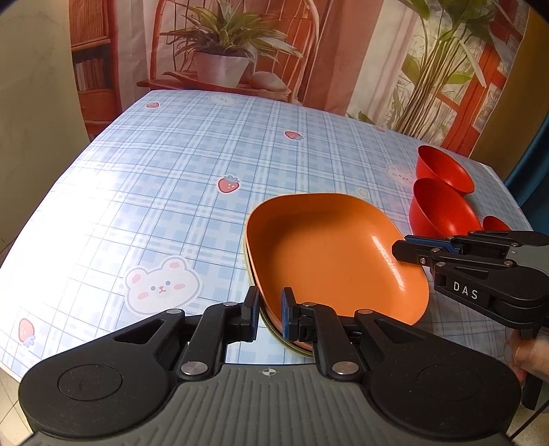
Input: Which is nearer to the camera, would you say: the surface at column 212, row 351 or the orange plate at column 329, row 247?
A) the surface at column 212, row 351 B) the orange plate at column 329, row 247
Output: A
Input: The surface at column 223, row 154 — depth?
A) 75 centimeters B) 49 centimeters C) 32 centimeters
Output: C
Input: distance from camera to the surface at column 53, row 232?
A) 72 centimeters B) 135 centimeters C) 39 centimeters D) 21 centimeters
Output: D
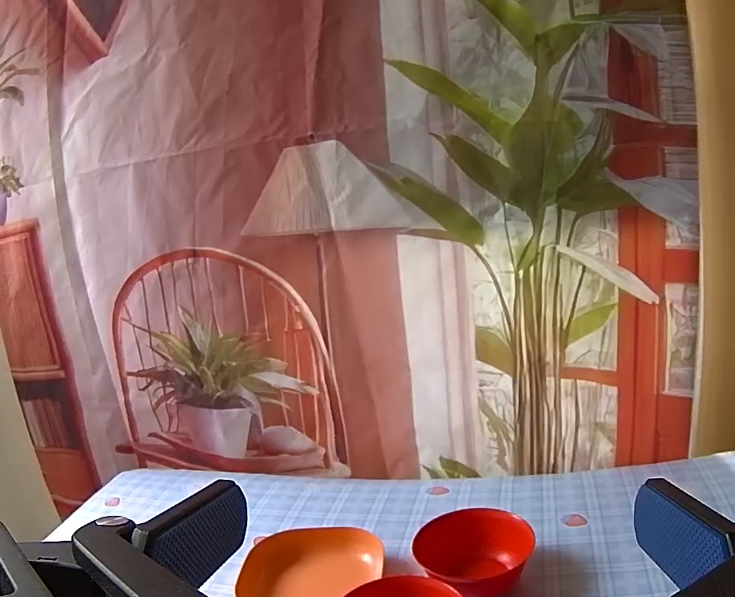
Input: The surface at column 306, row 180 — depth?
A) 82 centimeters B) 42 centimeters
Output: A
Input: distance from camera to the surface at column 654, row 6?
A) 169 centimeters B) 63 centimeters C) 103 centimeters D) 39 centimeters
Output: B
